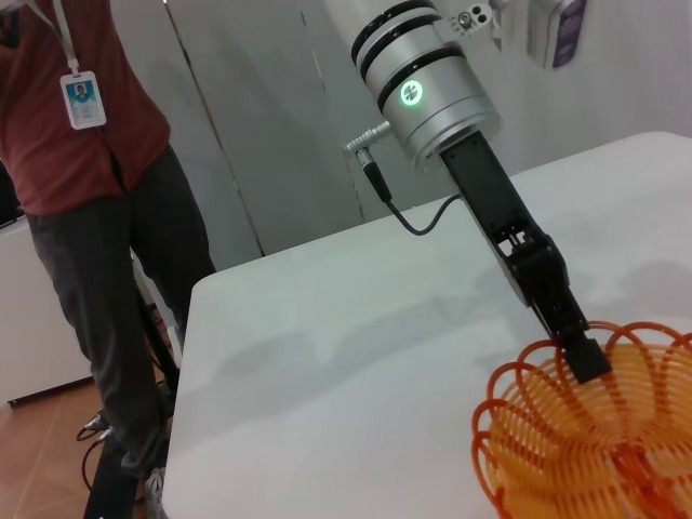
Where along the depth axis is the basket seen at (589, 455), counting from the camera, in inches? 13.2 inches from the camera.
Please report the distance between the lens and point (190, 17). Answer in inches. Somewhere near 68.8 inches.
So which is further, point (145, 360) or point (284, 171)? Point (284, 171) is further away.
If you stretched a string from point (546, 430) straight to the basket seen at (589, 455), how long would it be, in inches? About 1.0 inches apart.
Point (12, 277) — depth, in inches? That's 78.2 inches.
Looking at this photo, what's the depth of point (546, 430), in inches? The depth is 13.9 inches.
depth check: point (296, 325) vs point (390, 502), which is farther Point (296, 325) lies farther out.
